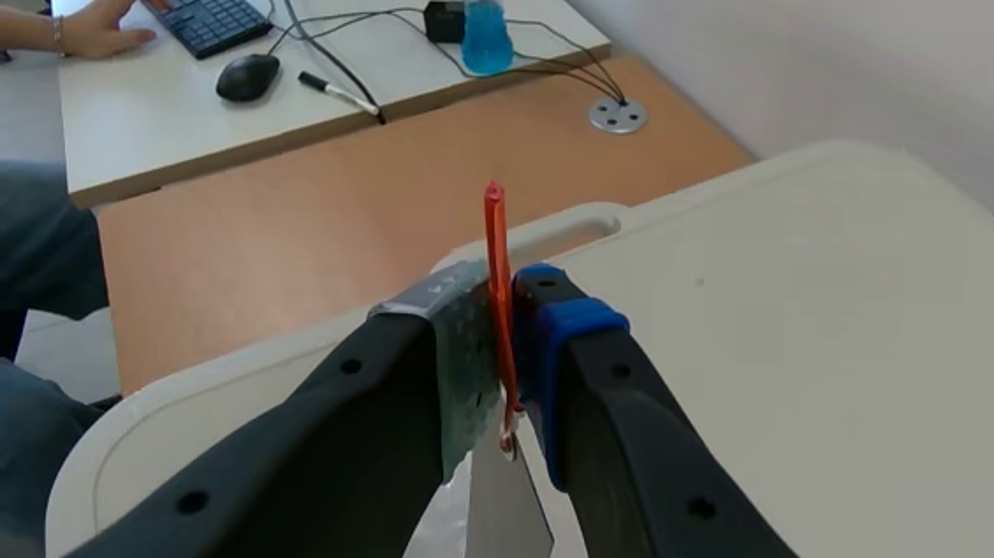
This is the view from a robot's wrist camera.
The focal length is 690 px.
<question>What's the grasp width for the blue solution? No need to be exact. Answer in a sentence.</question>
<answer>The span of the blue solution from edge to edge is 58 millimeters.</answer>
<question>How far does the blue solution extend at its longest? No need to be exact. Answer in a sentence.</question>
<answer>The overall length of the blue solution works out to 92 millimeters.</answer>
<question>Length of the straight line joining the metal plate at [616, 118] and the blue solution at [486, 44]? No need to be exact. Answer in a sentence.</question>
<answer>A string stretched from the metal plate at [616, 118] to the blue solution at [486, 44] would measure 204 millimeters.</answer>
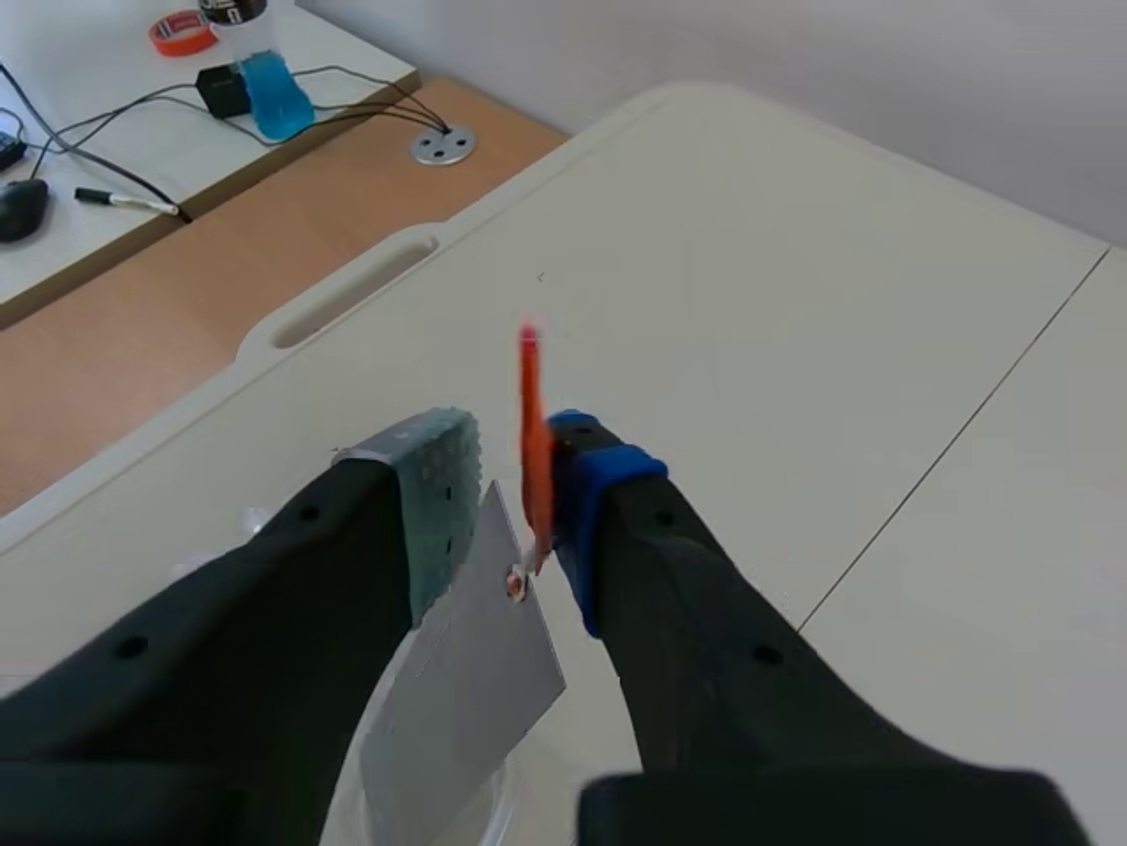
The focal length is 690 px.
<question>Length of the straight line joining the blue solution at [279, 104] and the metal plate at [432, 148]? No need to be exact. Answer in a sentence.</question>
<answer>A string stretched from the blue solution at [279, 104] to the metal plate at [432, 148] would measure 189 millimeters.</answer>
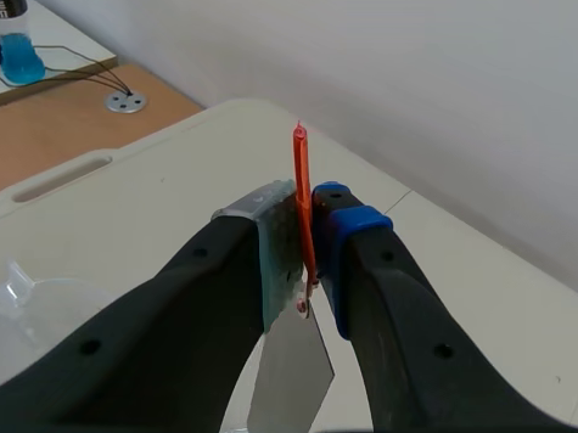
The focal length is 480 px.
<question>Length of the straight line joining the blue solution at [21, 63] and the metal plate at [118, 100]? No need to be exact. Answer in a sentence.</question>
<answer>A string stretched from the blue solution at [21, 63] to the metal plate at [118, 100] would measure 187 millimeters.</answer>
